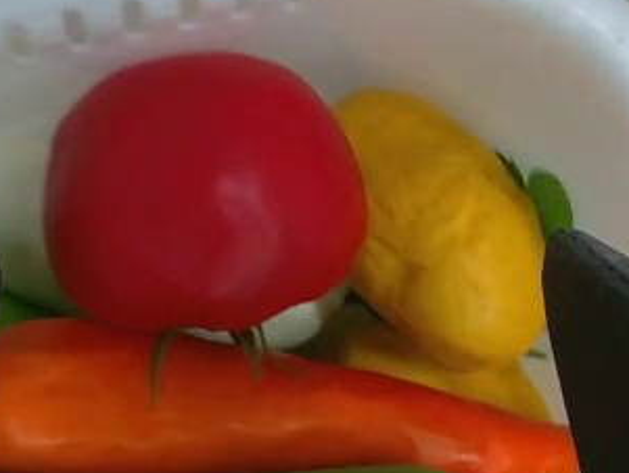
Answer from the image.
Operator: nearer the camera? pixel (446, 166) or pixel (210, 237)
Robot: Pixel (210, 237)
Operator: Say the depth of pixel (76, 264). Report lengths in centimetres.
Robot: 20.5 centimeters
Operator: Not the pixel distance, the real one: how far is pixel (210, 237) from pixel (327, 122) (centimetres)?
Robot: 4.2 centimeters
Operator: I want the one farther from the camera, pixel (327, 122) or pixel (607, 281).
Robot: Pixel (327, 122)
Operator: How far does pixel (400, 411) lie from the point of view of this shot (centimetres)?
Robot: 24.0 centimeters
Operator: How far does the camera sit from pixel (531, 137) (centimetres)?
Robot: 24.3 centimeters
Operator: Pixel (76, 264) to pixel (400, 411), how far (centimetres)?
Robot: 9.2 centimeters
